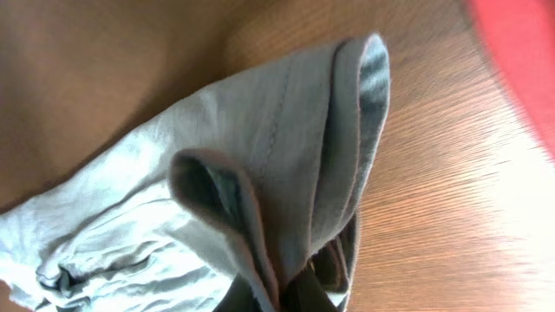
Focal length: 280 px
From the camera's point of view, is the red cloth at (x=520, y=52) or pixel (x=460, y=180) farther away? Answer: pixel (x=460, y=180)
From the camera's point of view, is pixel (x=408, y=290) or pixel (x=497, y=164) farther away? Answer: pixel (x=408, y=290)
From the camera's point of view, is pixel (x=396, y=268) or pixel (x=331, y=30) farther away? Answer: pixel (x=396, y=268)
How far from the camera would you say pixel (x=499, y=162) is? Answer: 5.1 inches
Tell me how far into the scene pixel (x=466, y=83) sits, measured from the camera. Answer: 4.6 inches
